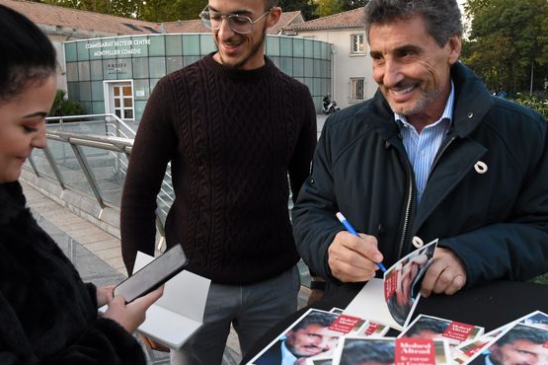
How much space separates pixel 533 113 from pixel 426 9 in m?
0.54

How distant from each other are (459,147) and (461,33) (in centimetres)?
51

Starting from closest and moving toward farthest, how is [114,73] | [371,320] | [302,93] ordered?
1. [371,320]
2. [302,93]
3. [114,73]

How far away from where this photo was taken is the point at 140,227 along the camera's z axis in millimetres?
2267

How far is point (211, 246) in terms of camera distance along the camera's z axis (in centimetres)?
219

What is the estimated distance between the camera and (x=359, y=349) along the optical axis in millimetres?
1279

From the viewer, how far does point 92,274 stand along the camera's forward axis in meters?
5.15

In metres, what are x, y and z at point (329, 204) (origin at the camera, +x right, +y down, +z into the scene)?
(0.21, 0.09, 2.09)

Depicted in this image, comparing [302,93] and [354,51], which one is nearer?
[302,93]

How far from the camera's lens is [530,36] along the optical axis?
157 feet

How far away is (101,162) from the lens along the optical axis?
6563 millimetres

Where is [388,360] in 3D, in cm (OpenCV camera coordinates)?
(26, 41, 123)

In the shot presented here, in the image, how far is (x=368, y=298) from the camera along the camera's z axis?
1.63 m

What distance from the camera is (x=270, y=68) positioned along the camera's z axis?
2.32 m

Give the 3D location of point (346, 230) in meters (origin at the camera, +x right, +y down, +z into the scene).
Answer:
(0.25, 0.17, 1.86)

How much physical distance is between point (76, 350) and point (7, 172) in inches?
17.9

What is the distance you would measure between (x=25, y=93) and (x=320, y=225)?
1104 millimetres

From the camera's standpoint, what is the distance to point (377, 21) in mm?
1963

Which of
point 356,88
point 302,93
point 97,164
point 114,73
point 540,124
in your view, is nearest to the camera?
point 540,124

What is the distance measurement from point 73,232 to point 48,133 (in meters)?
1.79

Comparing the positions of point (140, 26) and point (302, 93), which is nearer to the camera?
point (302, 93)

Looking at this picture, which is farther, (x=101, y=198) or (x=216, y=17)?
(x=101, y=198)

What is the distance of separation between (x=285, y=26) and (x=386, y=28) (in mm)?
48729
